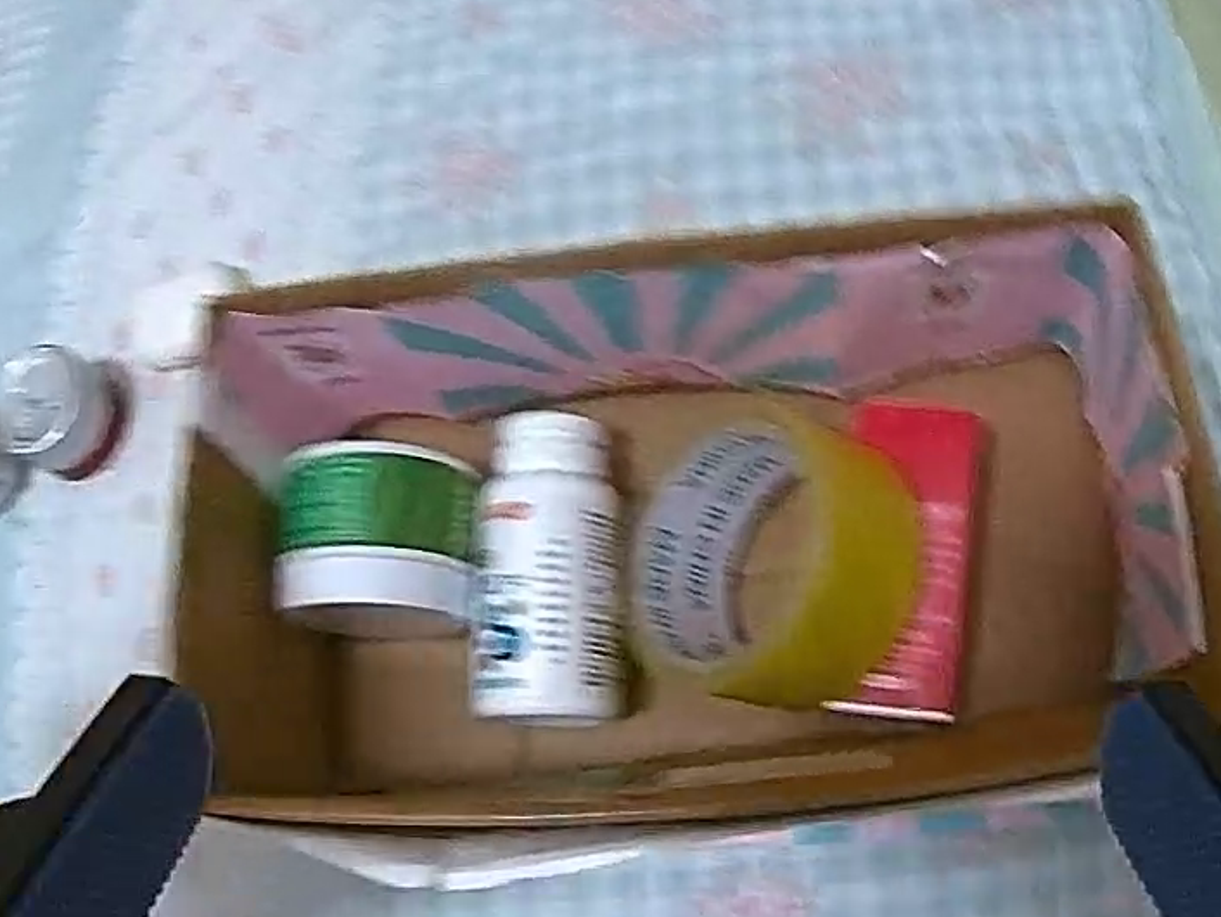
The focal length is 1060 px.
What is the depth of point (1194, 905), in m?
0.08
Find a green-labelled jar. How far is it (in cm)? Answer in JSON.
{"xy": [377, 532], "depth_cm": 34.4}
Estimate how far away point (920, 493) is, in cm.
33.8
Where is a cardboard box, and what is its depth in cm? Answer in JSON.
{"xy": [1190, 419], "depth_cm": 28.3}
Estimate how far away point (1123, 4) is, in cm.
45.3
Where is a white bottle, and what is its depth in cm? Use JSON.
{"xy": [550, 575], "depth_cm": 34.9}
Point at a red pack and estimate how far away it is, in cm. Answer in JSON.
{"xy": [946, 557], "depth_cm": 33.1}
